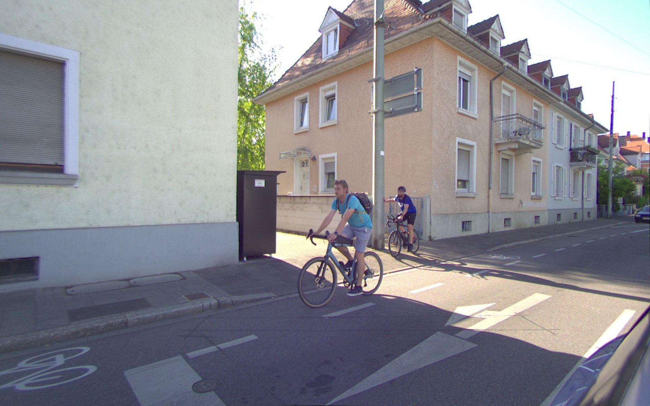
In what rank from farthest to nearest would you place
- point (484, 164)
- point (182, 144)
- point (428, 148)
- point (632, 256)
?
1. point (484, 164)
2. point (428, 148)
3. point (632, 256)
4. point (182, 144)

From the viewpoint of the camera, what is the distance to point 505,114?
15079 millimetres

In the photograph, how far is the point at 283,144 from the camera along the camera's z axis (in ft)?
63.8

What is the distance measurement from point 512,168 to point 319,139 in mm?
9905

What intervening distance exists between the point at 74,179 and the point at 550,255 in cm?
1137

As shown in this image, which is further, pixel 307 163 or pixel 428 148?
pixel 307 163

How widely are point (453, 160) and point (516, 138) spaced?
421 cm

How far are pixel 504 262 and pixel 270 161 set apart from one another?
1483cm

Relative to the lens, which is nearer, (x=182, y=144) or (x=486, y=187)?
(x=182, y=144)

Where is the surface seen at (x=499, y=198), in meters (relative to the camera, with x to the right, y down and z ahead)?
(8.40, -0.01, 15.74)

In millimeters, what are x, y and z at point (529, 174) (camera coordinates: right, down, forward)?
(11258, -1307, 18103)

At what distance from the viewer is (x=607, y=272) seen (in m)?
7.17

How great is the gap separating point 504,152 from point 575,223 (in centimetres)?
856

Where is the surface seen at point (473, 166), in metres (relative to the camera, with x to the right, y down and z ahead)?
(6.49, -1.35, 14.28)

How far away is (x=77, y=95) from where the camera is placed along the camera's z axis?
541cm

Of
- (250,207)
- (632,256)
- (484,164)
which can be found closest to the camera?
(250,207)

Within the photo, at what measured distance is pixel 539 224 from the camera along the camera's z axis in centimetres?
1909

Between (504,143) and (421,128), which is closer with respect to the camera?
(421,128)

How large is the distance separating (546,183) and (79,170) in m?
22.5

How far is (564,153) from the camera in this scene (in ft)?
72.6

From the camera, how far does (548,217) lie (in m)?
20.1

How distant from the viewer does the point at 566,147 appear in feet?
73.2

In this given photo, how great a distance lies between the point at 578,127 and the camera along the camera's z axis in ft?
81.7
